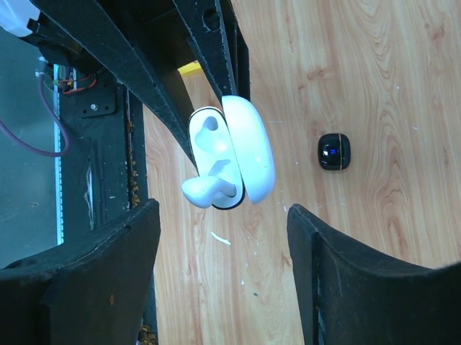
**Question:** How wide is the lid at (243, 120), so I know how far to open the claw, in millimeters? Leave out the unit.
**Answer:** 16

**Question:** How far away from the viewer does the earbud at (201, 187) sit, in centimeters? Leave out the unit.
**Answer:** 13.8

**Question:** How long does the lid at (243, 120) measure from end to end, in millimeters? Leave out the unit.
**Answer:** 47

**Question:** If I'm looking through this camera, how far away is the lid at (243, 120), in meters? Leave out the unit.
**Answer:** 0.137

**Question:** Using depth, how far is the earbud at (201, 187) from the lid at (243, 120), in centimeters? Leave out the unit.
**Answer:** 3.5

